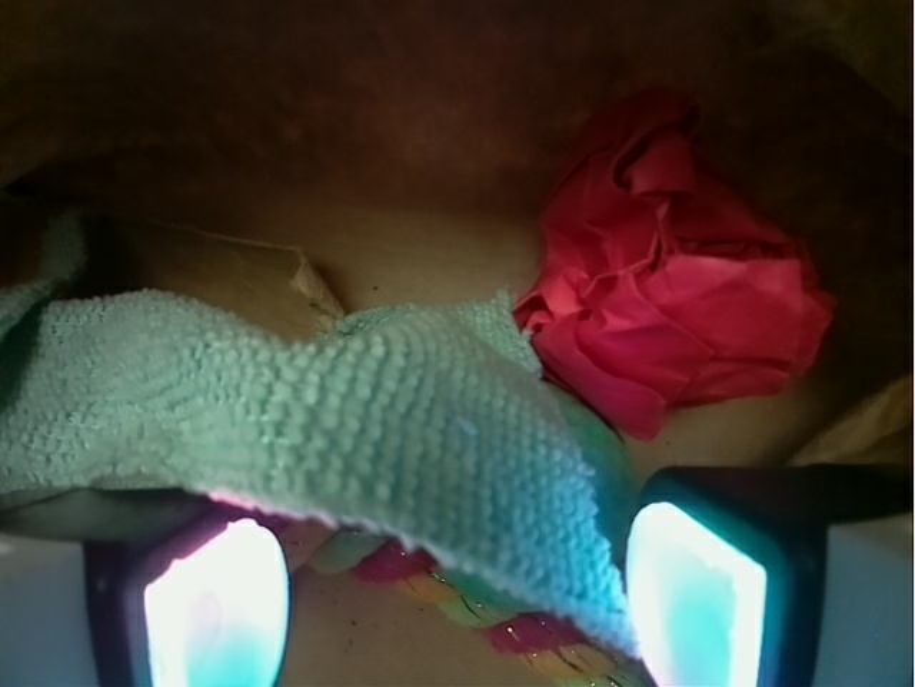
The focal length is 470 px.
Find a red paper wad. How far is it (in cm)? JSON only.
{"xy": [672, 299], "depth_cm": 6.0}
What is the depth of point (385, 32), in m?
0.077
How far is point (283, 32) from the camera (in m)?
0.078
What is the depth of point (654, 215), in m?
0.067
